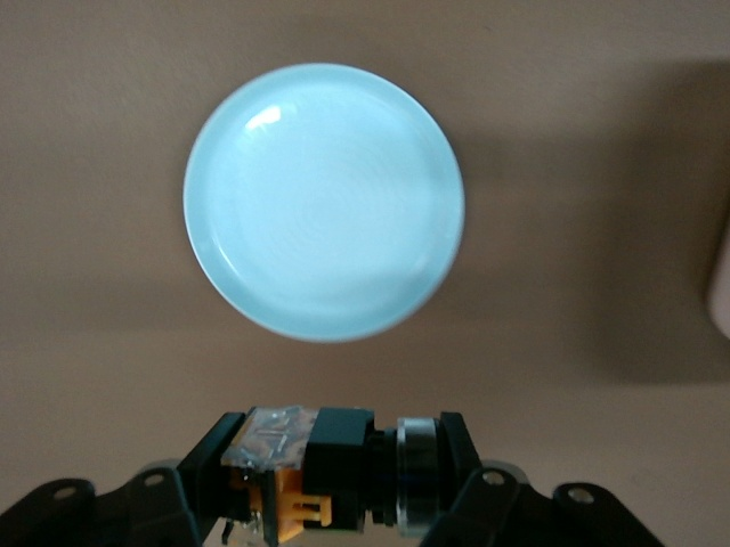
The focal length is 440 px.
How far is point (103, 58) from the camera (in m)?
0.272
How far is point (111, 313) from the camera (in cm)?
32.9
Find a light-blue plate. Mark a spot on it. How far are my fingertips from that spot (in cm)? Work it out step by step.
Where the fingertips would meet: at (340, 445), depth ≈ 16.4 cm
Light-blue plate: at (325, 190), depth ≈ 30.5 cm
Ahead = object depth − fingertip depth = 30.5 − 16.4 = 14.1 cm
Right of the fingertips ≈ -1.9 cm
Down from the fingertips ≈ -12.3 cm
Total distance = √(ahead² + right² + down²) = √(14.1² + (-1.9)² + (-12.3)²) = 18.8 cm
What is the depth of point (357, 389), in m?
0.366
